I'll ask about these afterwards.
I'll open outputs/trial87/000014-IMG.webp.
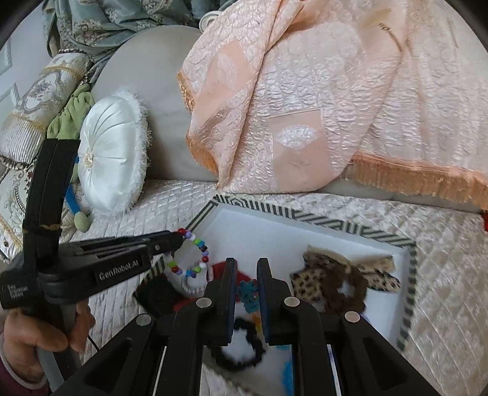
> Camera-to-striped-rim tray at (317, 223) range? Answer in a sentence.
The camera sees the striped-rim tray at (317, 223) at a depth of 25.8 centimeters.
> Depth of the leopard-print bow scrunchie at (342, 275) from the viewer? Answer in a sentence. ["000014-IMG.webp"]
From where the picture was taken, the leopard-print bow scrunchie at (342, 275) is about 18.8 centimeters away.
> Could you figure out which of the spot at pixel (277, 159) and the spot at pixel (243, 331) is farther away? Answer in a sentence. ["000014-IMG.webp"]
Between the spot at pixel (277, 159) and the spot at pixel (243, 331), the greater distance from the camera belongs to the spot at pixel (277, 159).
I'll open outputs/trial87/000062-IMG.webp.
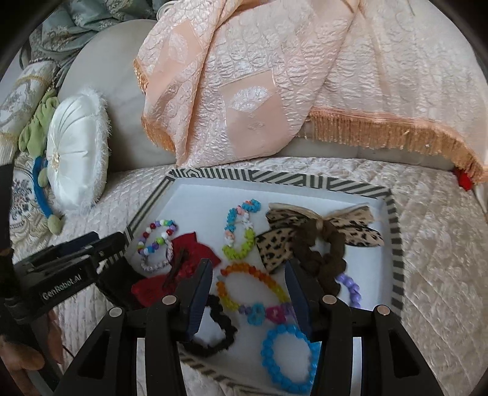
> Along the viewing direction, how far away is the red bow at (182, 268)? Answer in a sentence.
From the lens, the red bow at (182, 268) is about 19.4 centimeters away.
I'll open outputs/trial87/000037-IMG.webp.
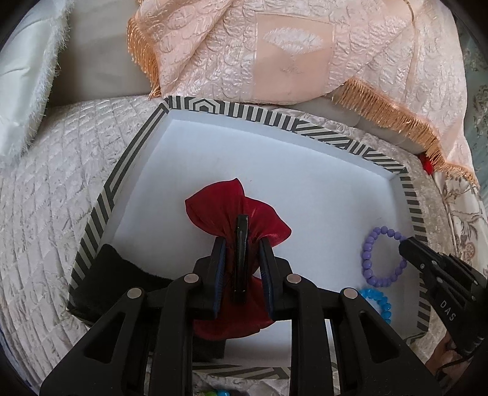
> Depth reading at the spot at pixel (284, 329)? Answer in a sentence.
In this image, the depth of the spot at pixel (284, 329) is roughly 12.0 centimeters.
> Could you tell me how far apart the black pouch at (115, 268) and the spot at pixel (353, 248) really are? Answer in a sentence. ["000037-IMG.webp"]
The distance of the black pouch at (115, 268) from the spot at pixel (353, 248) is about 20.2 centimeters.
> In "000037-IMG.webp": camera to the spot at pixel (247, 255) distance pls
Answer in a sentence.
Seen from the camera, the spot at pixel (247, 255) lies at a depth of 11.4 centimeters.
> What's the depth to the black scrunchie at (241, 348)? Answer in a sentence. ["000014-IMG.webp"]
Looking through the camera, the black scrunchie at (241, 348) is about 17.5 centimeters away.
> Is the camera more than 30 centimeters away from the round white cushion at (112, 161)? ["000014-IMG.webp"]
yes
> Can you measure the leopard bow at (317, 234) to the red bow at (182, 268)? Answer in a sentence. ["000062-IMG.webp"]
The direct distance between the leopard bow at (317, 234) and the red bow at (182, 268) works out to 14.7 centimeters.
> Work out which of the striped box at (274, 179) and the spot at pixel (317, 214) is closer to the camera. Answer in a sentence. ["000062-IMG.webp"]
Between the spot at pixel (317, 214) and the striped box at (274, 179), the nearer to the camera turns out to be the spot at pixel (317, 214).
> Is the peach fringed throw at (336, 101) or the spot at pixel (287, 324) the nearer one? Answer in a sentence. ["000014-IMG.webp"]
Measured from the camera, the closer of the peach fringed throw at (336, 101) and the spot at pixel (287, 324) is the spot at pixel (287, 324).
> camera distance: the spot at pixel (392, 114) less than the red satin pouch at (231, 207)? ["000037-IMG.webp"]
no
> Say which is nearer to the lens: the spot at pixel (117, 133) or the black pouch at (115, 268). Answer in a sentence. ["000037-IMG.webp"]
Weighing the spot at pixel (117, 133) against the black pouch at (115, 268) for camera distance, the nearer is the black pouch at (115, 268).
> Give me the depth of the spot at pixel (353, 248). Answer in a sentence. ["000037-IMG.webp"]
In camera coordinates, the spot at pixel (353, 248) has a depth of 15.8 centimeters.
